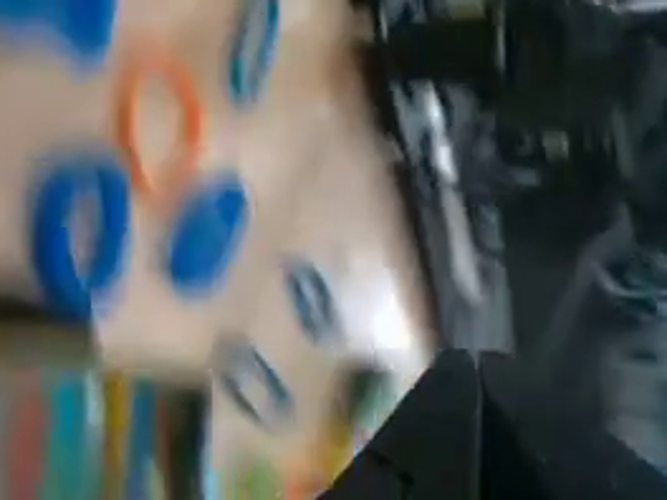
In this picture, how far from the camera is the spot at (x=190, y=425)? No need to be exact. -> About 380mm.
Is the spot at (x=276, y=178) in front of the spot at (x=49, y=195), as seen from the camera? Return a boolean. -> False
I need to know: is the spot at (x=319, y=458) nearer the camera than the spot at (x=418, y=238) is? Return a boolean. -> True
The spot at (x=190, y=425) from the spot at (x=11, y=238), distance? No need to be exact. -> Approximately 138mm.
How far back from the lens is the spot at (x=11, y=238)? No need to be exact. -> It's roughly 277mm from the lens.
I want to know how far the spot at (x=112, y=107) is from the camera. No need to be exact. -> Close to 328mm.
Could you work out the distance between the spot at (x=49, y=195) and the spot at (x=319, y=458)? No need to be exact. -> Best guess: 295mm.
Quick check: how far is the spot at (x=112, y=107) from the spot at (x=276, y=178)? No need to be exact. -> Just about 151mm.
